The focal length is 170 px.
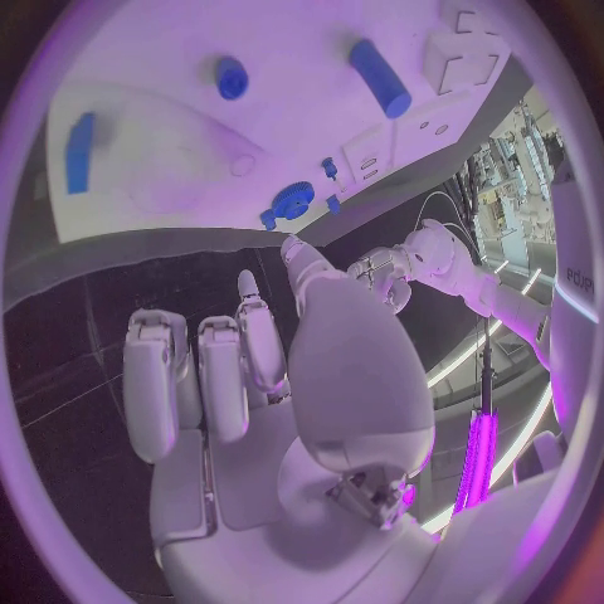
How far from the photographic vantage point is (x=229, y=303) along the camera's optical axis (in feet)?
2.428

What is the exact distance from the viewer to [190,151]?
86mm

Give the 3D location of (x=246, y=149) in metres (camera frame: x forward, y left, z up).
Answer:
(0.111, 0.040, 0.098)

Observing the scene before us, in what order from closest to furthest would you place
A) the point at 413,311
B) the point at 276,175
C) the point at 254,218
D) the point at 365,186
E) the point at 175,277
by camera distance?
the point at 276,175 → the point at 254,218 → the point at 365,186 → the point at 175,277 → the point at 413,311

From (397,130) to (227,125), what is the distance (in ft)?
0.588

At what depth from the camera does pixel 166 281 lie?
54.4cm

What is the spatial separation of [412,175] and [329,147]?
1.002 feet

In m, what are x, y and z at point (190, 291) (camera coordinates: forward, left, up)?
(0.614, 0.430, 0.034)

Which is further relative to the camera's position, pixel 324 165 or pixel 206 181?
pixel 324 165

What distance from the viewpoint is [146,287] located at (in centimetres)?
48.8

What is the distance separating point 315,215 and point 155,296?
612 mm

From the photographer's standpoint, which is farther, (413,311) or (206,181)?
(413,311)

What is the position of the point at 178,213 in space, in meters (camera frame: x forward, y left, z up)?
(0.133, 0.114, 0.069)

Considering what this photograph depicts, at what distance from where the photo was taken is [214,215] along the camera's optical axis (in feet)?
0.570

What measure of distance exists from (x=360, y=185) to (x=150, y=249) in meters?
0.341

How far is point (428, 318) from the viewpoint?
1014 mm

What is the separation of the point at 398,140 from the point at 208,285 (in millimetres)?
732

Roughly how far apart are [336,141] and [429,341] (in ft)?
4.522

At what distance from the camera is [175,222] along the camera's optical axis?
0.141 metres

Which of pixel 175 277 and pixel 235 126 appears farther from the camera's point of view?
pixel 175 277

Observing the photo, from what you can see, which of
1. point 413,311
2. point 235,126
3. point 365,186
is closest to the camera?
point 235,126

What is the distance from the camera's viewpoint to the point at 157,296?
520mm

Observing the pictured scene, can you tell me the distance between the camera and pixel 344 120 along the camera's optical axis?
11.7 cm
